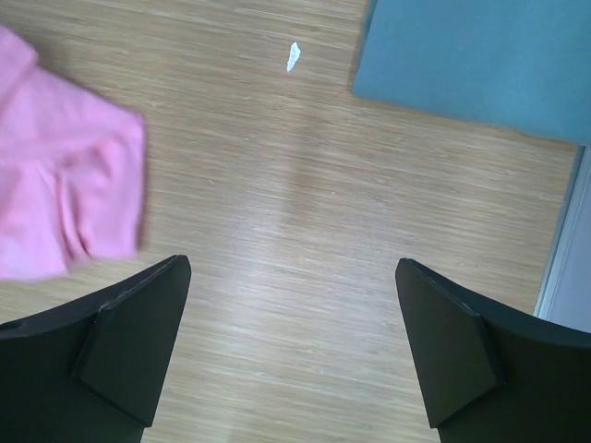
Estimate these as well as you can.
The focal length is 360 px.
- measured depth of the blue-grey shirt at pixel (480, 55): 32.3 cm
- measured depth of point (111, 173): 37.6 cm
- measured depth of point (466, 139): 36.5 cm
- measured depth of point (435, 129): 36.5 cm
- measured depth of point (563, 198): 36.7 cm
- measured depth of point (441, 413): 10.4 cm
